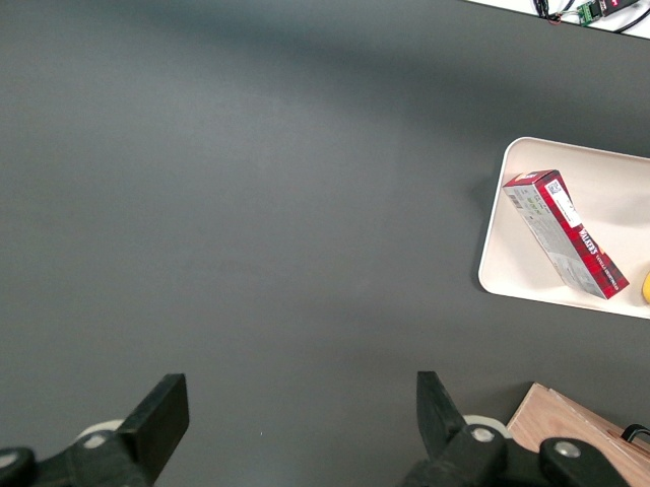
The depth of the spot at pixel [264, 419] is 0.71 m.
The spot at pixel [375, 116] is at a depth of 0.64 m.
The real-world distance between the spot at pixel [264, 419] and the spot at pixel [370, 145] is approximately 0.52 m.
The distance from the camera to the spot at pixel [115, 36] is 0.62 m.
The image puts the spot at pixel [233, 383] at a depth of 0.70 m.
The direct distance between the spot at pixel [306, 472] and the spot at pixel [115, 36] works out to 0.82 m.
